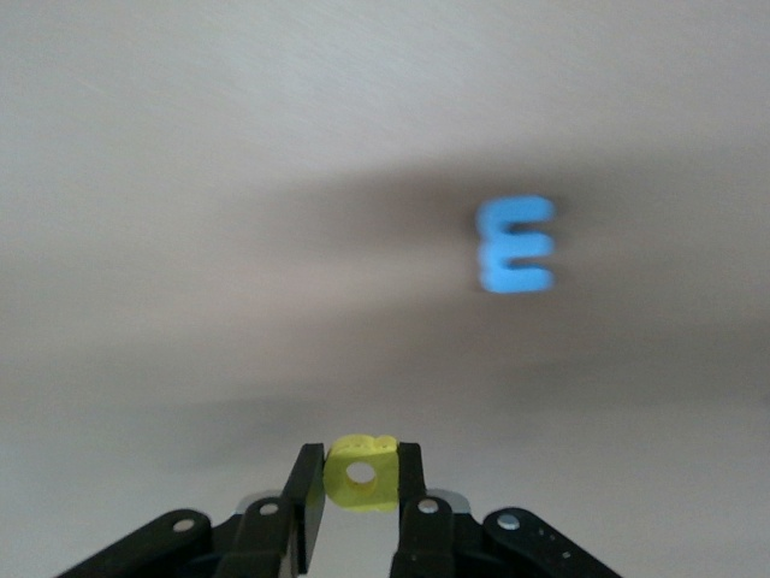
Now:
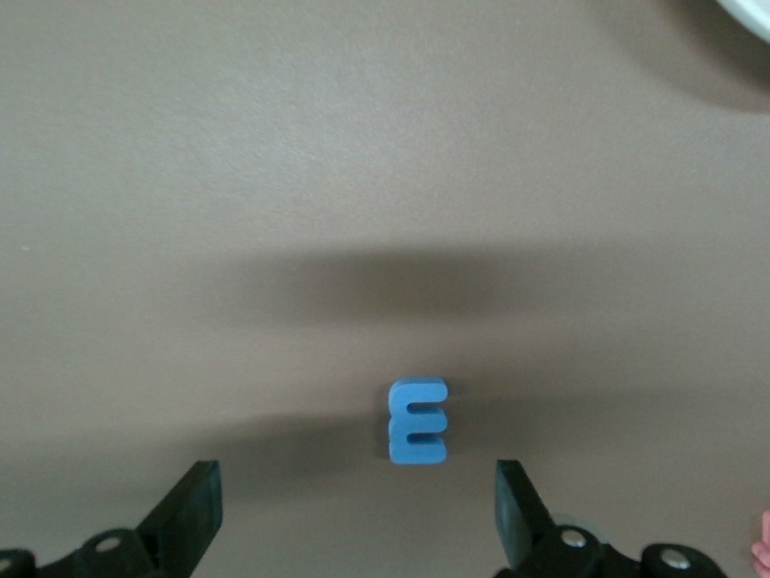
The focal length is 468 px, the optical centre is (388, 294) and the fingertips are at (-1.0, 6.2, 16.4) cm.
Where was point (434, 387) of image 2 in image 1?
[534, 202]
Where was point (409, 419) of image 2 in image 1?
[504, 240]
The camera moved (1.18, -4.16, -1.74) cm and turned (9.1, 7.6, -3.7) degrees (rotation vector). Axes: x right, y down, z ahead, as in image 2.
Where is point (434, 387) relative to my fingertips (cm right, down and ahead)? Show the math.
Same point in image 1: (534, 202)
Lens distortion: small
Without the rotation = (534, 202) rotated by (-9.1, -7.6, 3.7) degrees = (469, 286)
Shift in y = 286 - 387 = -101 px
Pixels from centre = 286 - 294 = -8 px
Depth = (focal length * move down - pixels from centre * move ahead) / shift = (468 * (-4.16) - (-8) * (-1.74)) / (-101) = (-1946.88 - 13.92) / (-101) = -1960.8 / (-101) = 19.4 cm
Right of the camera = (x - centre x) * depth / focal length = (434 - 388) * 19.4 / 468 = 1.9 cm
Down from the camera = (y - centre y) * depth / focal length = (387 - 294) * 19.4 / 468 = 3.9 cm
From the fingertips = (right, down, depth) - fingertips = (1.9, 3.9, 19.4) - (-1.0, 6.2, 16.4) = (2.9, -2.3, 3.0) cm
Is that point where the fingertips would close? no
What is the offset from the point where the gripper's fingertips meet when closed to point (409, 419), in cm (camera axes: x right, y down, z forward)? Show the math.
Same point in image 1: (504, 240)
Lens distortion: small
Without the rotation = (504, 240) rotated by (-9.1, -7.6, 3.7) degrees = (440, 320)
Shift in y = 320 - 419 = -99 px
Pixels from centre = 320 - 294 = 26 px
Depth = (focal length * move down - pixels from centre * move ahead) / shift = (468 * (-4.16) - 26 * (-1.74)) / (-99) = (-1946.88 - (-45.24)) / (-99) = -1901.64 / (-99) = 19.2 cm
Right of the camera = (x - centre x) * depth / focal length = (409 - 388) * 19.2 / 468 = 0.9 cm
Down from the camera = (y - centre y) * depth / focal length = (419 - 294) * 19.2 / 468 = 5.1 cm
From the fingertips = (right, down, depth) - fingertips = (0.9, 5.1, 19.2) - (-1.0, 6.2, 16.4) = (1.9, -1.1, 2.8) cm
Is that point where the fingertips would close? no
